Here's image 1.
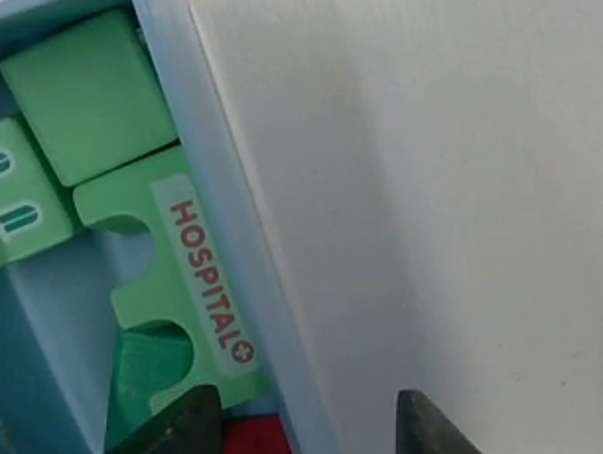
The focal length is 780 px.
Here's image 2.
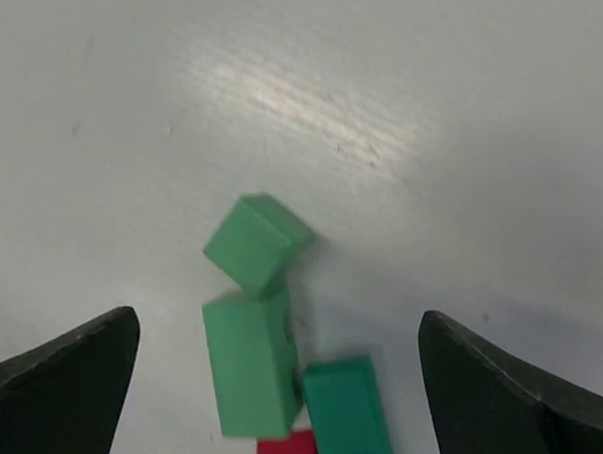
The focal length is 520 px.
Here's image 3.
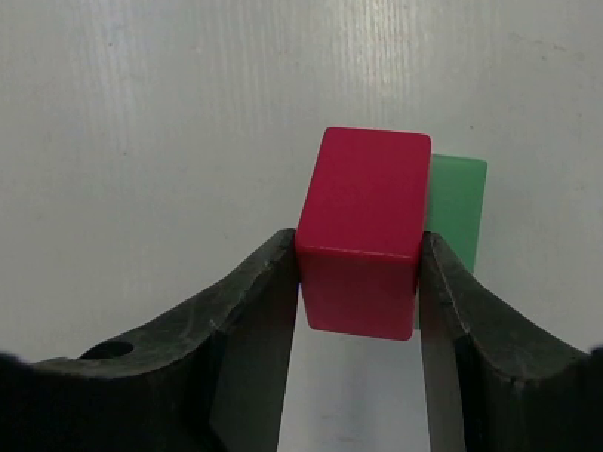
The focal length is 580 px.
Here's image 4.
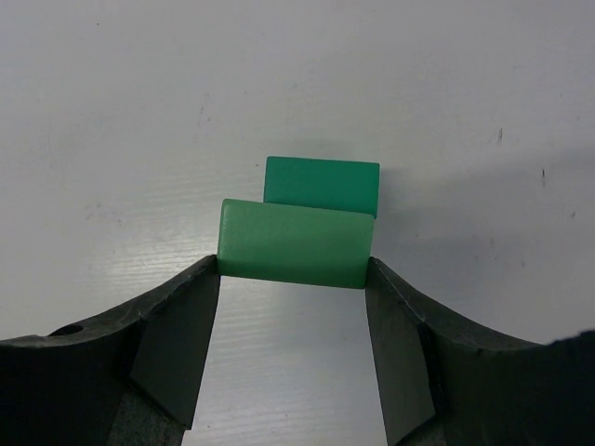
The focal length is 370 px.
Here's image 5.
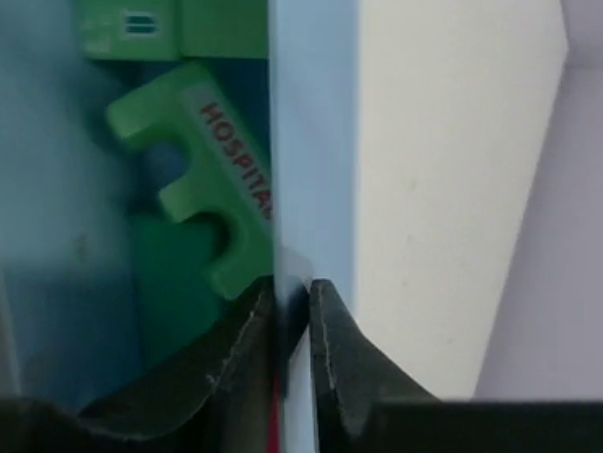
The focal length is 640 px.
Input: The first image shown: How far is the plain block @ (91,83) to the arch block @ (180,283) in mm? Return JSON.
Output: {"answer_mm": 46}
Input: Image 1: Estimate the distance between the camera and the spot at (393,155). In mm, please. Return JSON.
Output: {"answer_mm": 206}
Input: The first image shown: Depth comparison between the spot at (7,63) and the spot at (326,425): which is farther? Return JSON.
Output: {"answer": "spot at (326,425)"}
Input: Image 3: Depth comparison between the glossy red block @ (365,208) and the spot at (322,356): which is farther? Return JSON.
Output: {"answer": "spot at (322,356)"}
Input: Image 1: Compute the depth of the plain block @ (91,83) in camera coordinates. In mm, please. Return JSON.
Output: {"answer_mm": 167}
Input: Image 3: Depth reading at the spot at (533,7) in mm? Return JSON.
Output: {"answer_mm": 241}
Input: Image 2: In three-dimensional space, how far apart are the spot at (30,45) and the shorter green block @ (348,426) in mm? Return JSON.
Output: {"answer_mm": 229}
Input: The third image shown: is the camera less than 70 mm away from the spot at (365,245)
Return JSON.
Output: {"answer": false}
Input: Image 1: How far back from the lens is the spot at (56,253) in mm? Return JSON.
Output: {"answer_mm": 211}
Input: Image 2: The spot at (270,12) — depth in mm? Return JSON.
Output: {"answer_mm": 221}
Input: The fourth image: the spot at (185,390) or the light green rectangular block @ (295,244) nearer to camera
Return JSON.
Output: {"answer": "spot at (185,390)"}
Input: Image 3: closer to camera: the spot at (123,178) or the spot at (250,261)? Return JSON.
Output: {"answer": "spot at (250,261)"}
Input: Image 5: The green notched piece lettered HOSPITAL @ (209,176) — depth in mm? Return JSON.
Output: {"answer_mm": 162}
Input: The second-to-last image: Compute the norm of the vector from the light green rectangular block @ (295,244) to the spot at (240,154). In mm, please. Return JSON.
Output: {"answer_mm": 119}
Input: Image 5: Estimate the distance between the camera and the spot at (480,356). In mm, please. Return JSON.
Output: {"answer_mm": 614}
